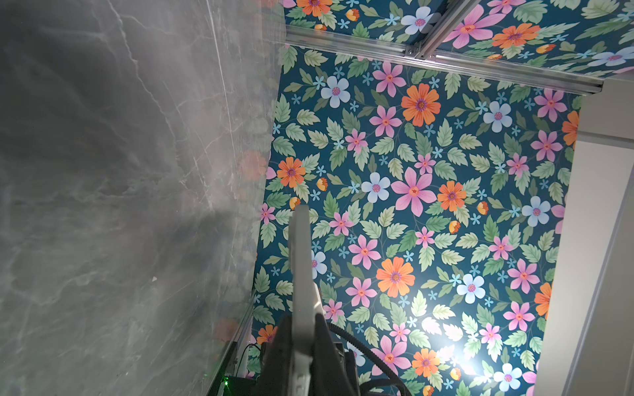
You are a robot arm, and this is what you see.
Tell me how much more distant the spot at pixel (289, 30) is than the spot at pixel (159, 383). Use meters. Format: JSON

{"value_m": 0.420}

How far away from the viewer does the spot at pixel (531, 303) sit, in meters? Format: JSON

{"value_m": 0.699}

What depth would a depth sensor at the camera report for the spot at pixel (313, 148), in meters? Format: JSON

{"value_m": 0.679}

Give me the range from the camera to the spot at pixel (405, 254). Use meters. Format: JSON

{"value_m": 0.693}

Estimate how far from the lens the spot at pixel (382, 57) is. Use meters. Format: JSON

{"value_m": 0.653}

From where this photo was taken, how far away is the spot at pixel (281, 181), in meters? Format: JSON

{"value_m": 0.685}

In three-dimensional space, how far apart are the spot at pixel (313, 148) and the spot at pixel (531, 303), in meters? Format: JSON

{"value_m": 0.831}

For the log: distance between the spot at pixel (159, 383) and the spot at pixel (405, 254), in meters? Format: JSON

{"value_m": 0.664}

